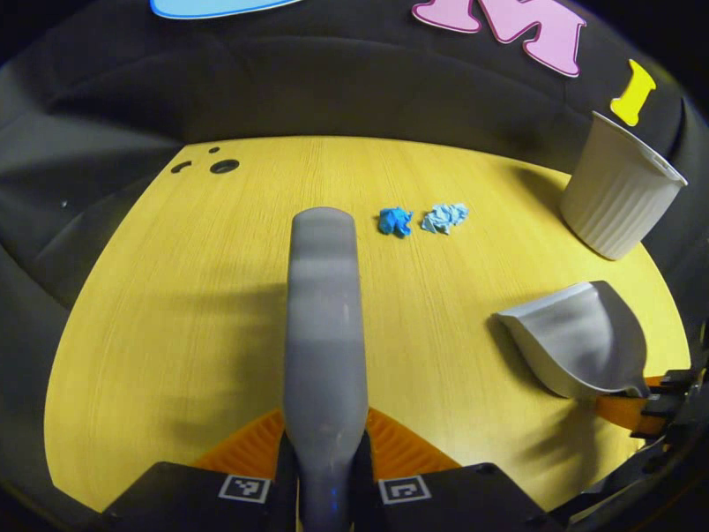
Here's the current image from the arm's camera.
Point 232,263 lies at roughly 30 cm from the camera.
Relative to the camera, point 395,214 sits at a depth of 34 cm.
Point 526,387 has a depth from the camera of 23 cm.
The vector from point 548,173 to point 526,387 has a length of 64 cm.
